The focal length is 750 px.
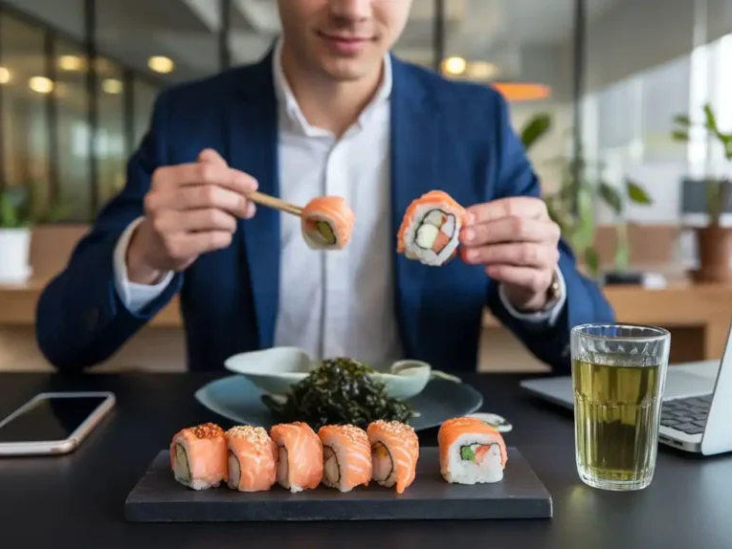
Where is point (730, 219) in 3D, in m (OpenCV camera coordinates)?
(1.25, -0.19, 2.59)

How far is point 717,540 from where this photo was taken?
547 millimetres

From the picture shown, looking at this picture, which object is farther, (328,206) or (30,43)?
(30,43)

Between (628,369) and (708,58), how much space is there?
7317mm

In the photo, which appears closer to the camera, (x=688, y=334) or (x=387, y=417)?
(x=387, y=417)

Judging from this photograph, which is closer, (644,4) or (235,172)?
(235,172)

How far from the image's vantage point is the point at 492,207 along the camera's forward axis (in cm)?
98

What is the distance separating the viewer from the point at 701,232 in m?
2.65

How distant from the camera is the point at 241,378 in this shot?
1.09m

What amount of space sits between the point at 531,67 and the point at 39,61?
14.4 feet

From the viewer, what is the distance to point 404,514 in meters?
0.58

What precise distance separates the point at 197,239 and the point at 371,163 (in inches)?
21.3

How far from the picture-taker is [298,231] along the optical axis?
1.47 m

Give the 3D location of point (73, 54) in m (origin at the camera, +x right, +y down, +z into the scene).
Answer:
(-2.51, -1.89, 6.33)

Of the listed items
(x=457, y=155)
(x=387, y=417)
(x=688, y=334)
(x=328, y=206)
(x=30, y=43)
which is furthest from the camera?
(x=30, y=43)

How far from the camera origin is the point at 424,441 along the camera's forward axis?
2.65ft

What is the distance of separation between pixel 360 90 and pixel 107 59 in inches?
222

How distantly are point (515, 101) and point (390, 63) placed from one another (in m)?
5.70

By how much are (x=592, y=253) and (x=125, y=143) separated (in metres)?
4.88

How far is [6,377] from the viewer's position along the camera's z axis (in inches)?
45.4

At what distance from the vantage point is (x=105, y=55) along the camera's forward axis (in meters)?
6.41

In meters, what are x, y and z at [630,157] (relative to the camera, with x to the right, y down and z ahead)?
(2.59, -1.15, 7.38)

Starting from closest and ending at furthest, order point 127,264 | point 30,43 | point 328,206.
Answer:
point 328,206
point 127,264
point 30,43
